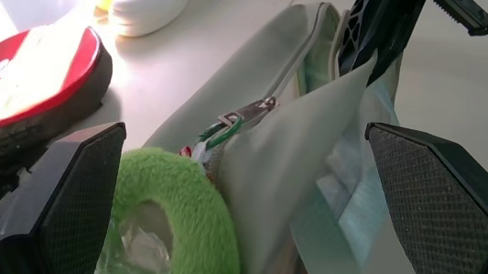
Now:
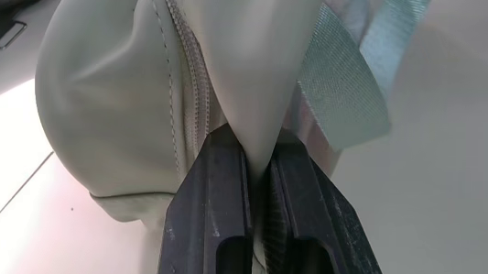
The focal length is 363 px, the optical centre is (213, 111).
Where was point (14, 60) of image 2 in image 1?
hidden
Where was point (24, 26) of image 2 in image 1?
hidden
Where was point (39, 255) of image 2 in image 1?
out of view
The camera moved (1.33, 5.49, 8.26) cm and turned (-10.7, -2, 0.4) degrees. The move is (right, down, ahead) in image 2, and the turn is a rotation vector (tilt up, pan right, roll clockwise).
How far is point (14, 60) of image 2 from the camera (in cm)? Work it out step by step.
In image 1: hidden, so can't triangulate
Depth by eye ≈ 32.2 cm
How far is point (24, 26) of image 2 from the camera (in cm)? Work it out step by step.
In image 1: hidden, so can't triangulate
Depth by eye ≈ 34.8 cm
